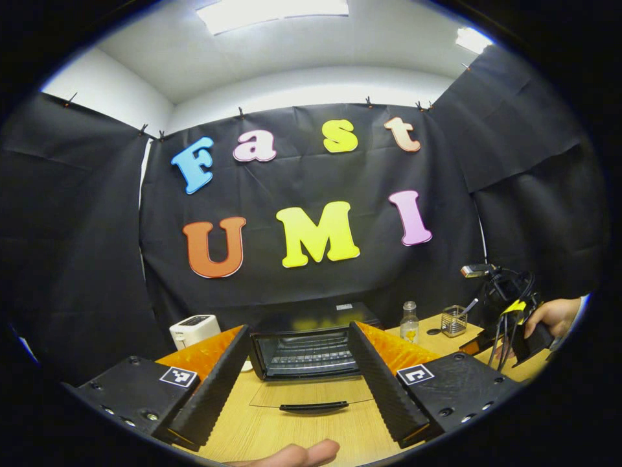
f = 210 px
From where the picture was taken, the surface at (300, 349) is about 0.561 m away.
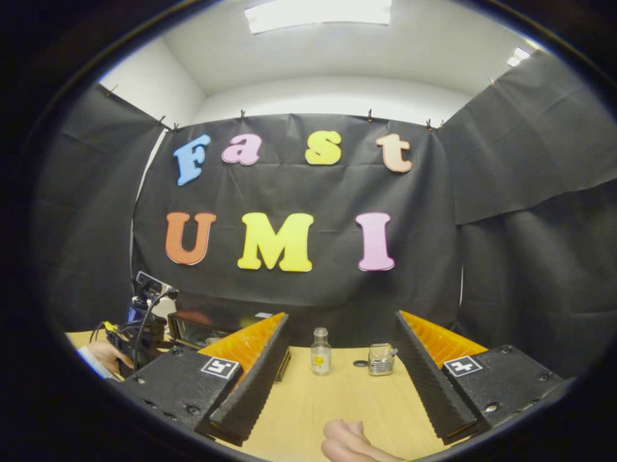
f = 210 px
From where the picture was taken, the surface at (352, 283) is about 0.897 m away.
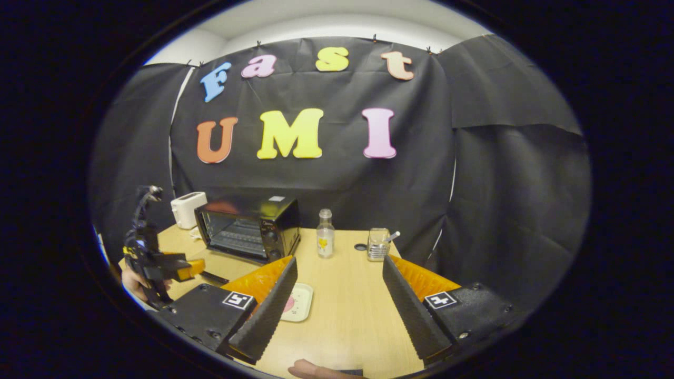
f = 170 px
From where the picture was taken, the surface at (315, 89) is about 0.770 m away.
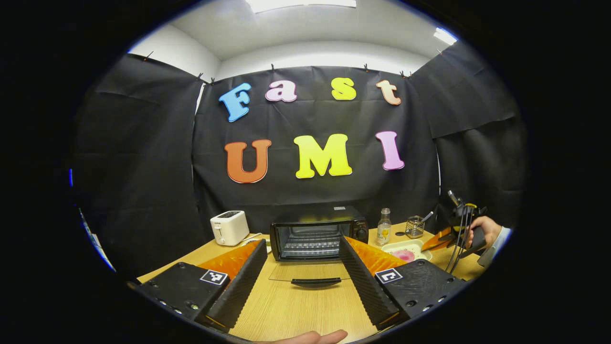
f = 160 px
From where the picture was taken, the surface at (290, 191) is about 0.878 m away.
